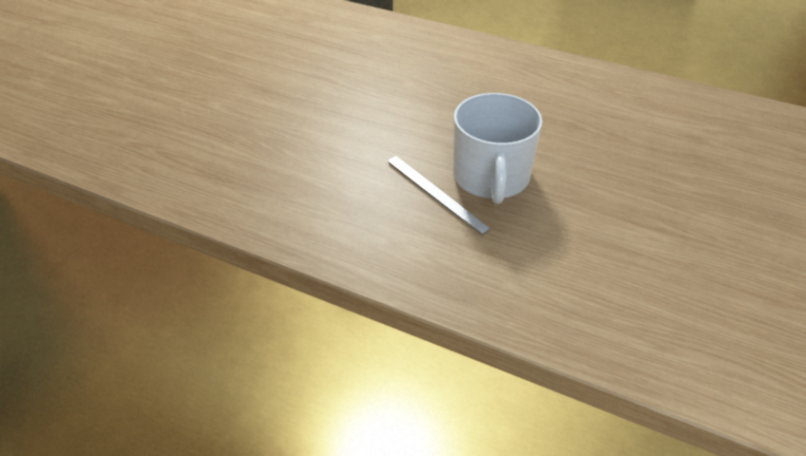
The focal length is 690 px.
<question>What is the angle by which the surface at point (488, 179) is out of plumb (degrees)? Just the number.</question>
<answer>1</answer>
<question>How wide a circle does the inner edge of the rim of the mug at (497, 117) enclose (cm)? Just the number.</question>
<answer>8.5</answer>
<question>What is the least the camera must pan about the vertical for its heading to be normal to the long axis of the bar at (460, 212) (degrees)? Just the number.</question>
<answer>50</answer>
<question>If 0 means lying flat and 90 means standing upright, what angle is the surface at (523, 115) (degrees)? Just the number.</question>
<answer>88</answer>
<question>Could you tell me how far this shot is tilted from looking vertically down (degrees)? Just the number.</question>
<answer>45</answer>
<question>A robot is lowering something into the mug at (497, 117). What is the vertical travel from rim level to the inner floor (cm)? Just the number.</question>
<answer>7.1</answer>
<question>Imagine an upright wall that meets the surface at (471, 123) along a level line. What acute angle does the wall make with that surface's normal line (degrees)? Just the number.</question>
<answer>88</answer>
